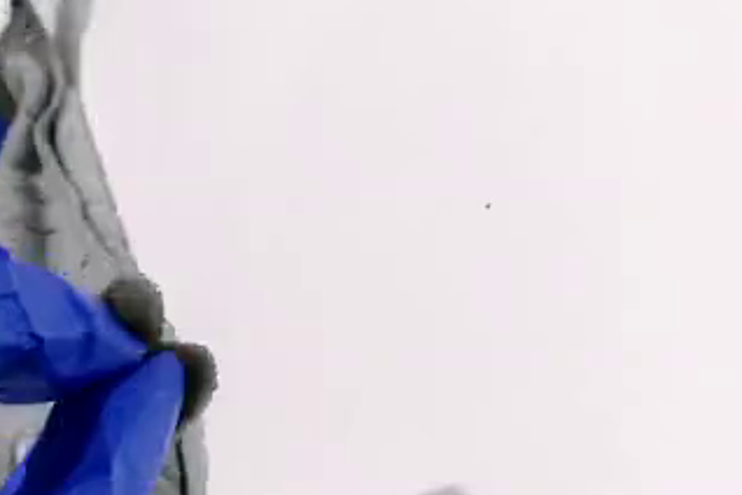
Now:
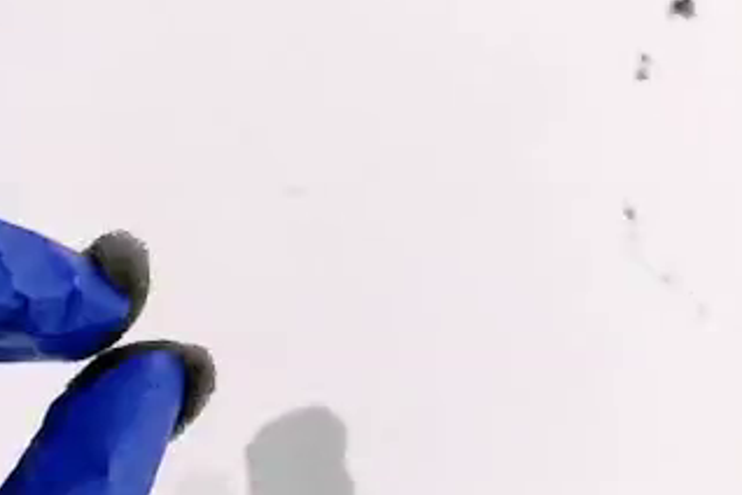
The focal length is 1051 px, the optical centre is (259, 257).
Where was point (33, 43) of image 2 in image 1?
[211, 135]
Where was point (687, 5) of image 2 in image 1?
out of view
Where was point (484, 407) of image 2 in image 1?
out of view
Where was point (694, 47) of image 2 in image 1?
out of view
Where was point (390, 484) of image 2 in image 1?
out of view
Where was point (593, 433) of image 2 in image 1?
out of view
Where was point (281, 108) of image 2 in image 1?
[464, 127]
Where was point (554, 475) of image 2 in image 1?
out of view
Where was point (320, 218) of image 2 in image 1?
[525, 229]
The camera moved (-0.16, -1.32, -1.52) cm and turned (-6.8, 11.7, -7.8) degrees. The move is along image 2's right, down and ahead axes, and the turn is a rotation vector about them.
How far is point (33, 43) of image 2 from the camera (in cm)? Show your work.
Same point in image 1: (211, 135)
Lens distortion: small
Corrected for the turn = (211, 135) rotated by (6.8, -11.7, 7.8) degrees = (15, -20)
Shift in y = -20 − 43 = -63 px
Pixels from centre = -20 − 257 = -277 px
Depth = (focal length × move down − pixels from centre × move ahead) ÷ shift = (1051 × (-1.32) − (-277) × (-1.52)) ÷ (-63) = (-1387.32 − 421.04) ÷ (-63) = -1808.36 ÷ (-63) = 28.7 cm
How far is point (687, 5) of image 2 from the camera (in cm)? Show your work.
Same point in image 1: out of view, so can't triangulate
Depth ≈ 13.7 cm
